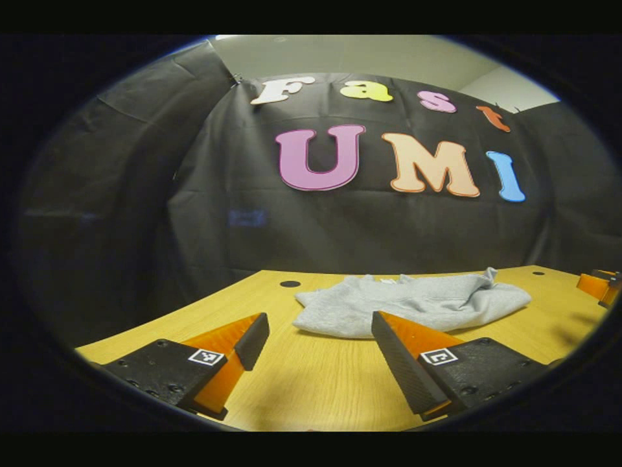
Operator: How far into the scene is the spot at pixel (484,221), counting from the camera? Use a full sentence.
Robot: The spot at pixel (484,221) appears at a camera distance of 50.5 centimeters.
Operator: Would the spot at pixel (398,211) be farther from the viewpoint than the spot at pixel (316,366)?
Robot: Yes
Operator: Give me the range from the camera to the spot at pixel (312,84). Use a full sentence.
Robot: The camera sees the spot at pixel (312,84) at a depth of 62.8 centimeters.
